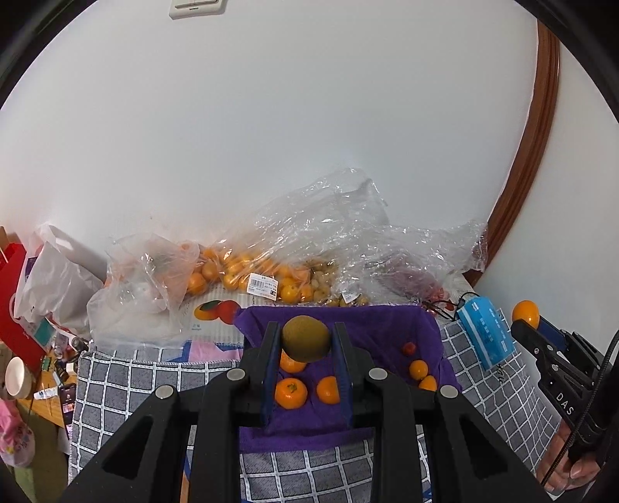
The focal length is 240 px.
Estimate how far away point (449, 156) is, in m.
0.401
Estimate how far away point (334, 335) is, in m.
0.107
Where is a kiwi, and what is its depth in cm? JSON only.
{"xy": [306, 339], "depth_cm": 10.8}
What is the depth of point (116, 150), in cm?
27.9
